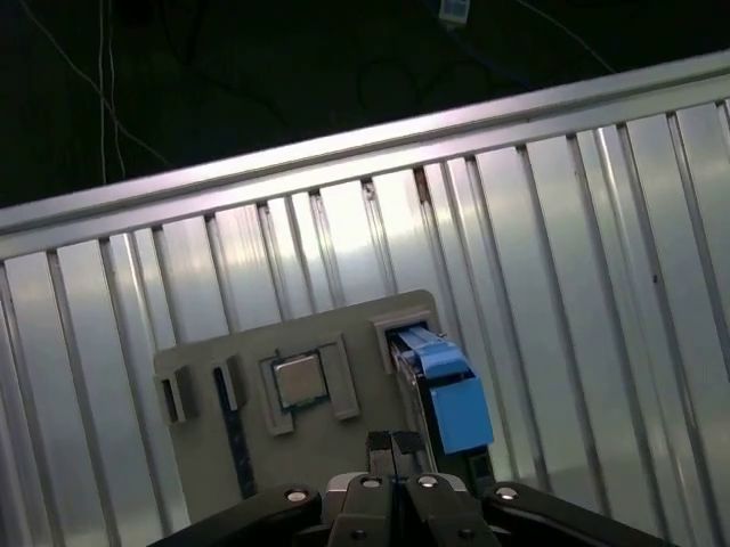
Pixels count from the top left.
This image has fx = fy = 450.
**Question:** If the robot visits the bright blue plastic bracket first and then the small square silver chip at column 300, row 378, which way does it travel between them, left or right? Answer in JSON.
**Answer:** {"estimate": "left"}

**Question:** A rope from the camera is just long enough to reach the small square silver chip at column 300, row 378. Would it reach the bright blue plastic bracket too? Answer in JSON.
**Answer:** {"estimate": "yes"}

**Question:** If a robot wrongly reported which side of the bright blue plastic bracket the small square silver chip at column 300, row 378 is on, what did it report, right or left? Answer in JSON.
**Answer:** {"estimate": "right"}

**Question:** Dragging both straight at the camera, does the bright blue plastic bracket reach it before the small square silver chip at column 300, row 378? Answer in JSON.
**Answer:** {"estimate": "yes"}

